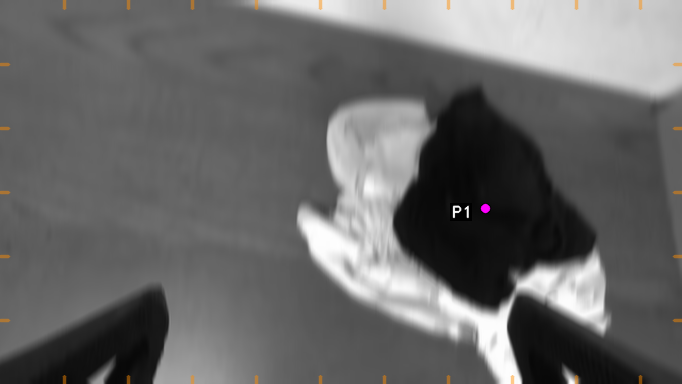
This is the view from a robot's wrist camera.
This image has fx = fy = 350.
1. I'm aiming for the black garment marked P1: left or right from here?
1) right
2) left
1
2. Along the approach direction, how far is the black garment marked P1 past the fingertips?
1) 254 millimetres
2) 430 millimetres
1
